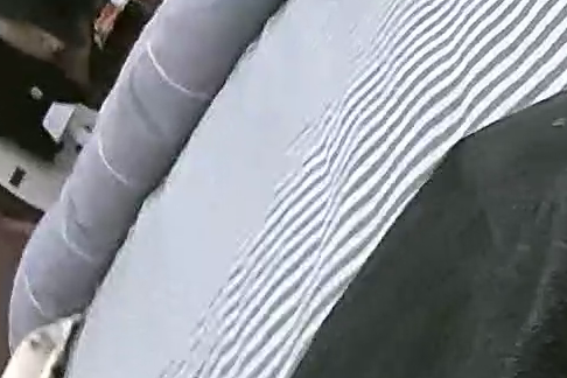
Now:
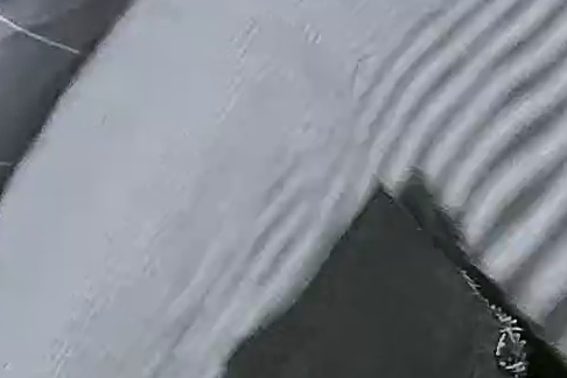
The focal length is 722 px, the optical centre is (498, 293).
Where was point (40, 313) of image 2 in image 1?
out of view
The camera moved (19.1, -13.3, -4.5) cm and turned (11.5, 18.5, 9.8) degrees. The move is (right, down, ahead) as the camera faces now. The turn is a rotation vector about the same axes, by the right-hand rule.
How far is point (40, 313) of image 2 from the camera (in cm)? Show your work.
Match in image 1: out of view, so can't triangulate
Depth by eye ≈ 46.4 cm
